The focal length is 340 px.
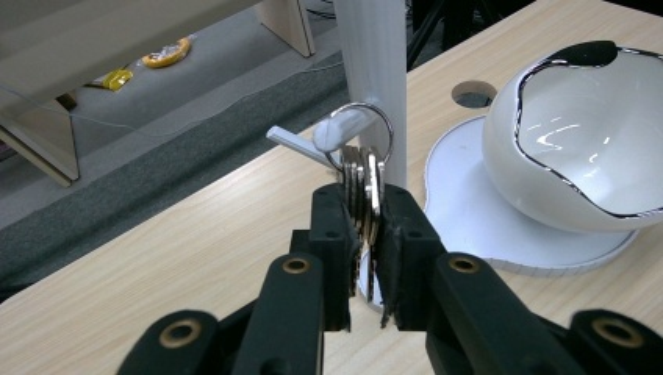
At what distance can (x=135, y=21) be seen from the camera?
1.159 metres

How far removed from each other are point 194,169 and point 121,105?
2.373ft

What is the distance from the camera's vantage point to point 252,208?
344mm

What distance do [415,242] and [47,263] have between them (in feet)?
4.963

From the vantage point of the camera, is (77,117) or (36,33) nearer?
(36,33)

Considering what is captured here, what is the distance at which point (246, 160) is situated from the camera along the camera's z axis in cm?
130.5

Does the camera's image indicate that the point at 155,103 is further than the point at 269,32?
No

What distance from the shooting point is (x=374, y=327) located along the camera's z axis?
10.06 inches

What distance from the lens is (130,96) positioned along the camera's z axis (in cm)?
173.0

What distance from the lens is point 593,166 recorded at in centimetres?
26.8

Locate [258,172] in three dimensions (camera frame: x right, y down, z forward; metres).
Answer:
(-0.080, -0.016, 0.372)

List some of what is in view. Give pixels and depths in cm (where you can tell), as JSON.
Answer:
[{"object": "white bowl", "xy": [577, 133], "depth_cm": 27.0}, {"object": "upright post", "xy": [374, 71], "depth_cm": 13.8}, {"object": "white peg", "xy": [336, 132], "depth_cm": 14.8}, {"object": "key ring", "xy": [374, 124]}]

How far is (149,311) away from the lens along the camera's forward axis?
0.976 ft

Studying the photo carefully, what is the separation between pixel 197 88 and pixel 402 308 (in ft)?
5.853

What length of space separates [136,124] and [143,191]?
44.8 cm

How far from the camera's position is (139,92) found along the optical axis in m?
1.734

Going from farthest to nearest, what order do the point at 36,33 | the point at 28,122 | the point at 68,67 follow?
the point at 28,122
the point at 68,67
the point at 36,33

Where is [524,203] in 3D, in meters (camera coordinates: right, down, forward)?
(0.131, 0.011, 0.230)
